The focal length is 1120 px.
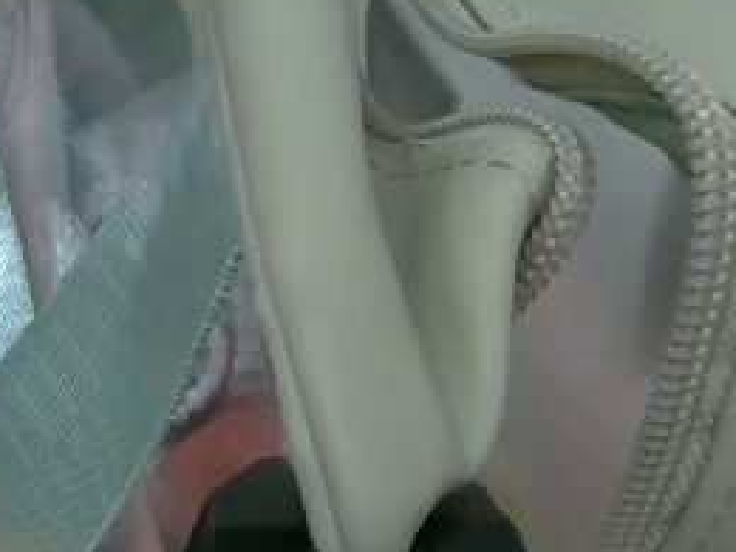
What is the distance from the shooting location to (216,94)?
0.088m

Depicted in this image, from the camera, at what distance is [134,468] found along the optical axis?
0.373ft

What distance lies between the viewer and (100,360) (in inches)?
4.29

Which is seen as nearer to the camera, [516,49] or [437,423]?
[437,423]

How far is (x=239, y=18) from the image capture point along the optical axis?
0.090 meters

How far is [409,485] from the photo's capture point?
7.5 cm

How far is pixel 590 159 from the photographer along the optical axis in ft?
0.299

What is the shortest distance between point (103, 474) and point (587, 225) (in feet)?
0.183

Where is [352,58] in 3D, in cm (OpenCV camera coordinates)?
(-0.1, -1.7, 9.2)

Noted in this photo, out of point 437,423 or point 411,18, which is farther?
point 411,18

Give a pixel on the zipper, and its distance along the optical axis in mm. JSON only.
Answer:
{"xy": [709, 301], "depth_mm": 86}

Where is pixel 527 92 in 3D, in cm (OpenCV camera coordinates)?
(1.4, -1.6, 10.1)

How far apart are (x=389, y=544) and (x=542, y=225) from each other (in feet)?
0.097

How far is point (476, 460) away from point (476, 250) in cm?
1.6

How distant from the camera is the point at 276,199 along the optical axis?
8.1 centimetres

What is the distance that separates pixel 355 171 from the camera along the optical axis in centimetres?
8.5
